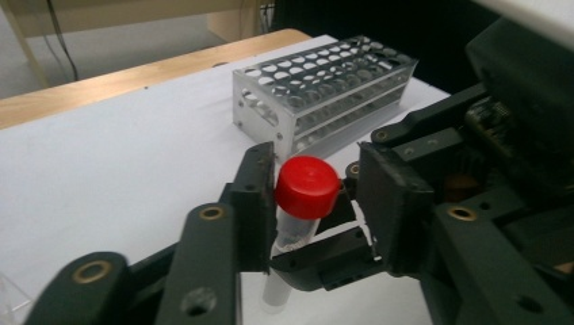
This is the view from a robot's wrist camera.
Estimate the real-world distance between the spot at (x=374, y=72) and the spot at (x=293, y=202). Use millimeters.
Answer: Roughly 319 mm.
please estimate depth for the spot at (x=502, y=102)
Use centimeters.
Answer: Roughly 11.5 cm.
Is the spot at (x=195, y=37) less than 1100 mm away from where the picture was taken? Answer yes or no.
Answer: No.
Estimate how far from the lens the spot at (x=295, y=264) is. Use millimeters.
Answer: Roughly 114 mm.
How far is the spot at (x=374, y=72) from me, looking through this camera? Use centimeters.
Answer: Roughly 36.7 cm.
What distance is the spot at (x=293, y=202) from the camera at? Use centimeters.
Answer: Roughly 9.4 cm.
